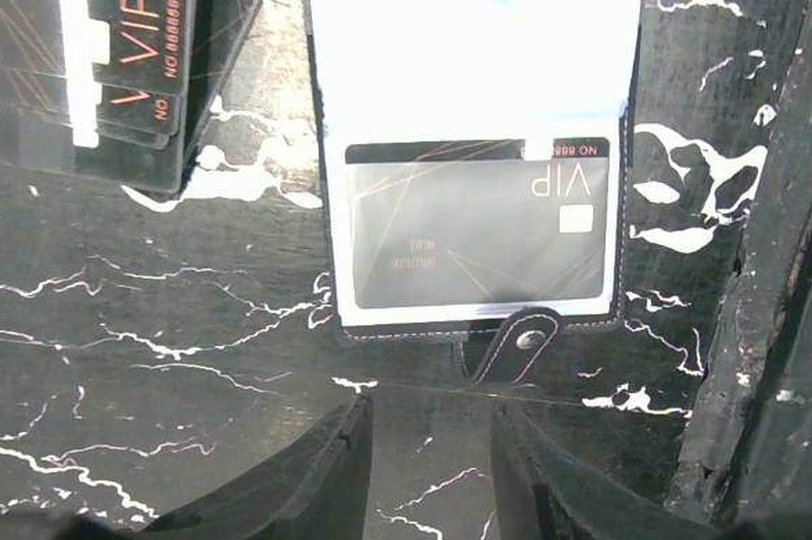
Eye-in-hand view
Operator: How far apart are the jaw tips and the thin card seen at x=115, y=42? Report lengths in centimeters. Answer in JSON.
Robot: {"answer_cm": 13.6}
